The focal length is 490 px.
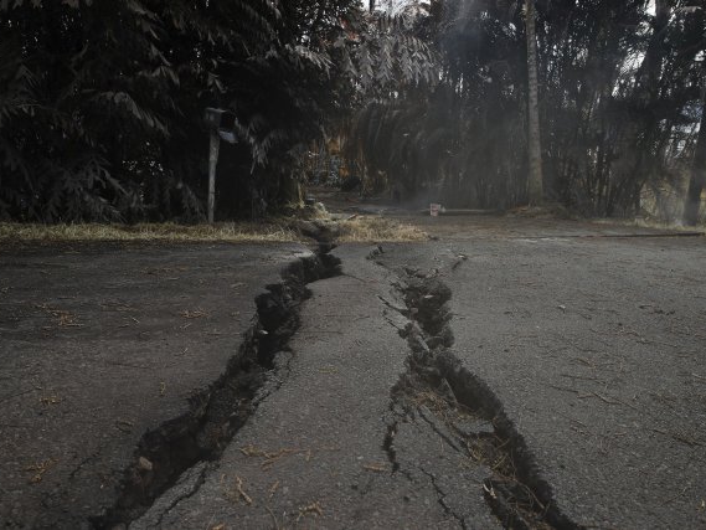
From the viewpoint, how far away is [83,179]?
473 cm

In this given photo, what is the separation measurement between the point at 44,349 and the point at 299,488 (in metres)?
1.24

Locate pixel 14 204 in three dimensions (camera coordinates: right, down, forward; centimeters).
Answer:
(-317, -57, 467)

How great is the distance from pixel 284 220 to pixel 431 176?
23.5ft

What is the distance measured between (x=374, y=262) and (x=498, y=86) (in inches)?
315

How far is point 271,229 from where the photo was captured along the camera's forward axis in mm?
5714

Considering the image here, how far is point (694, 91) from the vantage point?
27.9 feet

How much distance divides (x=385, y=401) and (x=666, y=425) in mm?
894

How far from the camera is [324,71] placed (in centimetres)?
606

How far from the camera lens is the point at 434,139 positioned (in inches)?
464

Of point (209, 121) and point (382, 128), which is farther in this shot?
point (382, 128)

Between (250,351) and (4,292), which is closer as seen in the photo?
(250,351)

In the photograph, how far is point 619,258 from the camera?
4.56m

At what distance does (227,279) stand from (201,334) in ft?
3.10

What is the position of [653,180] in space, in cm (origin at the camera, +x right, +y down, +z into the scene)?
(585, -164, 956)

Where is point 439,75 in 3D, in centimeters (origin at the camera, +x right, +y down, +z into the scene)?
(195, -426, 1106)

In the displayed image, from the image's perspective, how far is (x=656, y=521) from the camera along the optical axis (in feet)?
3.74

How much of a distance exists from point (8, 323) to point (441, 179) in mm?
11358

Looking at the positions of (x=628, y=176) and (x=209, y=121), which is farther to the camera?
(x=628, y=176)

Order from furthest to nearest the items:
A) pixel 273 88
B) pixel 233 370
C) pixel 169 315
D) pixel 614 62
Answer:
pixel 614 62 → pixel 273 88 → pixel 169 315 → pixel 233 370

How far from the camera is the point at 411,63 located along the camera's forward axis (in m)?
6.72

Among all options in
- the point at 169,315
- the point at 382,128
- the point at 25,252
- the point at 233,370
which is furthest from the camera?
the point at 382,128

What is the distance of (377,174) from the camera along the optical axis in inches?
587
